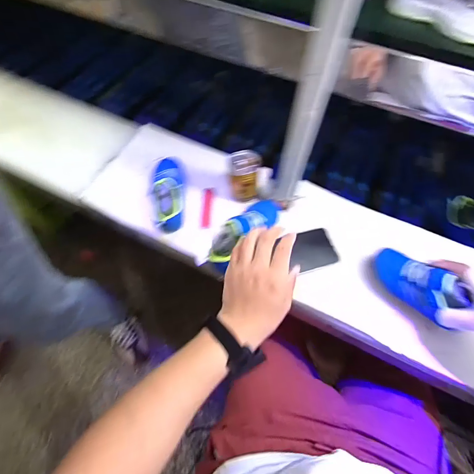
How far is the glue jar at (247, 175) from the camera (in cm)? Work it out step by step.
Opposite edges: (245, 149), (245, 201)
Physical size parallel to the image plane ~ 10.6 cm
Size in the image = 201 - 149 = 52 px
Focal length ~ 300 px
Distance = focal length * physical size / size in the image = 300 * 10.6 / 52 = 61.2 cm
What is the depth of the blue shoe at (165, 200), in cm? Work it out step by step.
Opposite edges: (170, 157), (164, 232)
Physical size parallel to the image plane ~ 14.8 cm
Size in the image = sqrt((170 - 164)**2 + (232 - 157)**2) = 75 px
Distance = focal length * physical size / size in the image = 300 * 14.8 / 75 = 59.2 cm
